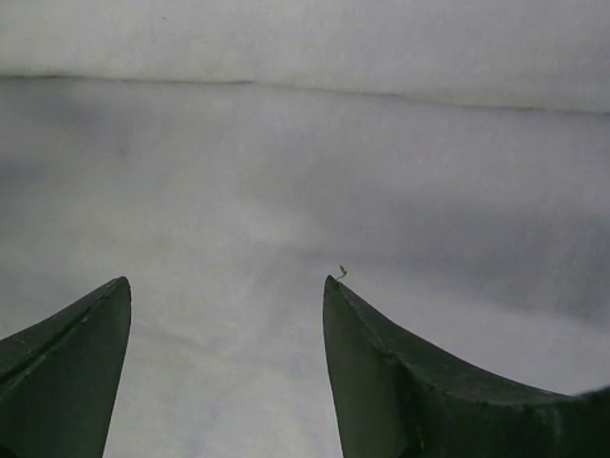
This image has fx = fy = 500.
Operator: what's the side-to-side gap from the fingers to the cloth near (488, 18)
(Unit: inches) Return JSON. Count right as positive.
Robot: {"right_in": 3.2}
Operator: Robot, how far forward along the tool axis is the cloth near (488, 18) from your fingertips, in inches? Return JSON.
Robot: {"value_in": 2.6}
